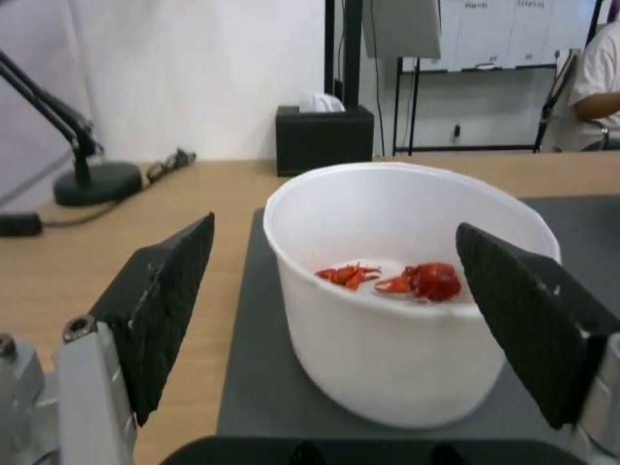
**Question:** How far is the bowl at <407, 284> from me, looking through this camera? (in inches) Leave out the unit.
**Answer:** 13.1

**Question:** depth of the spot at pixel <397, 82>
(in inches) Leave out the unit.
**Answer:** 106.4

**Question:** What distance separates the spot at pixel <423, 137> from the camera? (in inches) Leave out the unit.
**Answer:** 119.8

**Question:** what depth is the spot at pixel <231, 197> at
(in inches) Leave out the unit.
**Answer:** 23.6

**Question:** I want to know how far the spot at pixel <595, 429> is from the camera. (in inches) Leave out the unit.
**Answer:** 2.7

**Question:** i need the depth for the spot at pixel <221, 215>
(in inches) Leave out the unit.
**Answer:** 21.2

